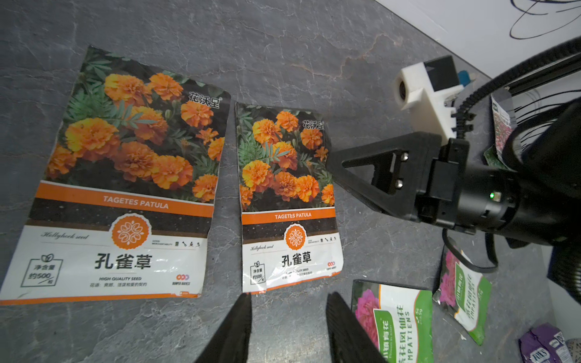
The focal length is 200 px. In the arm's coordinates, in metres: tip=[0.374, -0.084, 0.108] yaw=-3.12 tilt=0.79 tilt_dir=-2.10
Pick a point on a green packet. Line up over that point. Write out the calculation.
Green packet: pixel (392, 310)
Going straight down, the gripper lands at: (235, 262)
Gap right in the picture ≈ 0.201 m
Gap up in the picture ≈ -0.071 m
Picture right, in the arm's axes = (cos(yaw), sin(yaw)) = (cos(-3.12), sin(-3.12)) = (-1.000, -0.022)
Picture up, in the arm's axes = (-sin(yaw), cos(yaw)) = (0.022, -1.000)
Move = gap right × picture right + gap up × picture up = 0.201 × (-1.000, -0.022) + (-0.071) × (0.022, -1.000) = (-0.203, 0.067) m
Target = tip + move = (0.374, -0.084) + (-0.203, 0.067) = (0.171, -0.017) m
Distance to move = √((-0.203)² + 0.067²) = 0.214 m
Lined up already (within 0.02 m)? 0.214 ≥ 0.02, so no
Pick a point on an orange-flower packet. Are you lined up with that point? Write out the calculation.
Orange-flower packet: pixel (113, 241)
Going straight down, the gripper lands at: (235, 262)
Gap right in the picture ≈ -0.089 m
Gap up in the picture ≈ 0.022 m
Picture right, in the arm's axes = (cos(yaw), sin(yaw)) = (cos(-3.12), sin(-3.12)) = (-1.000, -0.022)
Picture up, in the arm's axes = (-sin(yaw), cos(yaw)) = (0.022, -1.000)
Move = gap right × picture right + gap up × picture up = -0.089 × (-1.000, -0.022) + 0.022 × (0.022, -1.000) = (0.089, -0.020) m
Target = tip + move = (0.374, -0.084) + (0.089, -0.020) = (0.463, -0.104) m
Distance to move = √(0.089² + (-0.020)²) = 0.091 m
Lined up (within 0.02 m)? 0.091 ≥ 0.02, so no
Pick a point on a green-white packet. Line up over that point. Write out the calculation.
Green-white packet: pixel (463, 294)
Going straight down, the gripper lands at: (235, 262)
Gap right in the picture ≈ 0.363 m
Gap up in the picture ≈ -0.074 m
Picture right, in the arm's axes = (cos(yaw), sin(yaw)) = (cos(-3.12), sin(-3.12)) = (-1.000, -0.022)
Picture up, in the arm's axes = (-sin(yaw), cos(yaw)) = (0.022, -1.000)
Move = gap right × picture right + gap up × picture up = 0.363 × (-1.000, -0.022) + (-0.074) × (0.022, -1.000) = (-0.365, 0.066) m
Target = tip + move = (0.374, -0.084) + (-0.365, 0.066) = (0.009, -0.018) m
Distance to move = √((-0.365)² + 0.066²) = 0.371 m
Lined up already (within 0.02 m)? 0.371 ≥ 0.02, so no
